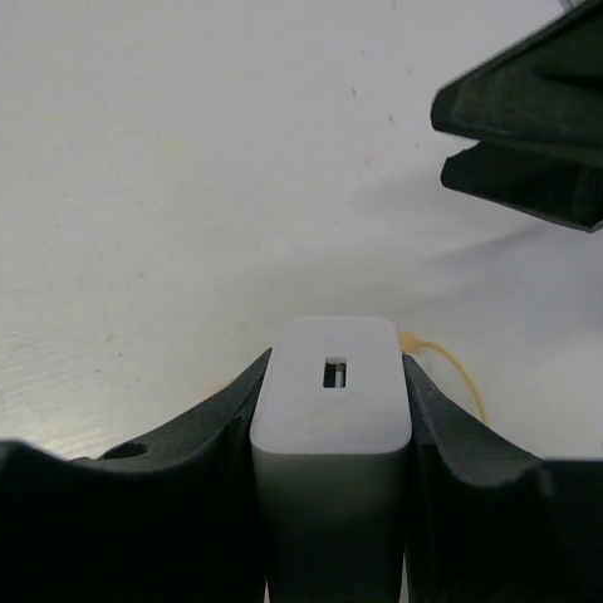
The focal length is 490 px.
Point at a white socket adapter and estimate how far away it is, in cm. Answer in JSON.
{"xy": [332, 426], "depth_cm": 9.5}
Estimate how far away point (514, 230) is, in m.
0.396
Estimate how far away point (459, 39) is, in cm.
46.5
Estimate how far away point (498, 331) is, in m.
0.356
